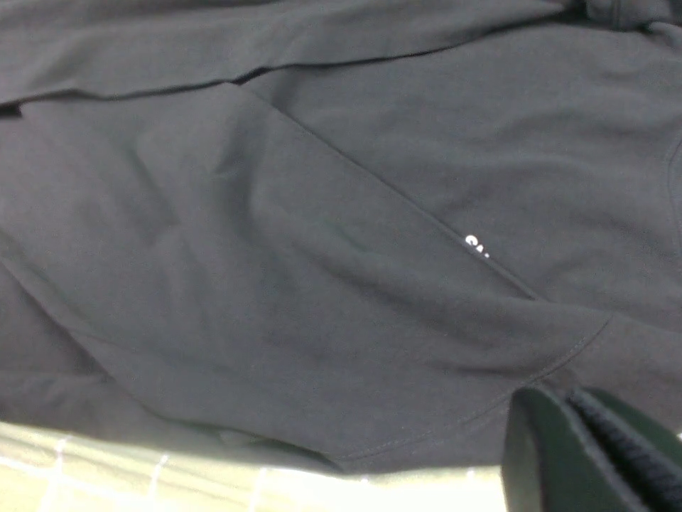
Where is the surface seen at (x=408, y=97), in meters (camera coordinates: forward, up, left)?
(0.392, 0.096, -0.041)

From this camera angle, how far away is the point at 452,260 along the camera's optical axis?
355 millimetres

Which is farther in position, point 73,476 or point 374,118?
point 374,118

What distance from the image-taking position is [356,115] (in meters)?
0.39

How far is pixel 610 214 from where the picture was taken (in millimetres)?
364

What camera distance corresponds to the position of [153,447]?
321 mm

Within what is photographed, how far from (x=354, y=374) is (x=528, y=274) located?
0.359 ft

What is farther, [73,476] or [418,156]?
[418,156]

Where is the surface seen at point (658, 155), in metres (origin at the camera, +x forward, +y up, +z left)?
(0.377, 0.058, -0.182)

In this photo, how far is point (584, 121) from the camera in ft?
1.26

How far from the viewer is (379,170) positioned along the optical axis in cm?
37.4

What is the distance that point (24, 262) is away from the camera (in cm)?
36.1

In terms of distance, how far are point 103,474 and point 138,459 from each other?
0.02 metres

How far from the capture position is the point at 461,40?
0.41 meters

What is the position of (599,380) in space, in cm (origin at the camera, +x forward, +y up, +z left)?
(33.1, -6.3, -13.1)

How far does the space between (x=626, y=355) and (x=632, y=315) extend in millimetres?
22

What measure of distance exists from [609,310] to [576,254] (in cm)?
3.4

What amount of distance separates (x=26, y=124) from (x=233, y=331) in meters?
0.19

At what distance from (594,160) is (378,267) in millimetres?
142

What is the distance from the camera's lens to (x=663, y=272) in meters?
0.35
